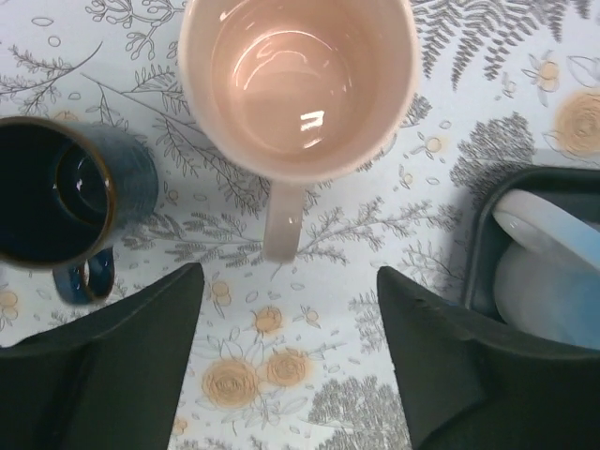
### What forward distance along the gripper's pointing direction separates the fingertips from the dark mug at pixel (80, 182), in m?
Approximately 0.07 m.

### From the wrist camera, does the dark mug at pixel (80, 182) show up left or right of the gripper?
Left, no doubt.

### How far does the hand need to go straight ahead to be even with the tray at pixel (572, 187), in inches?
3 in forward.

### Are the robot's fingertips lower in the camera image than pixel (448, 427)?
No.

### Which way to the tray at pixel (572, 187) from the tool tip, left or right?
Should be right.

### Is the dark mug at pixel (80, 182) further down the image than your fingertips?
No.

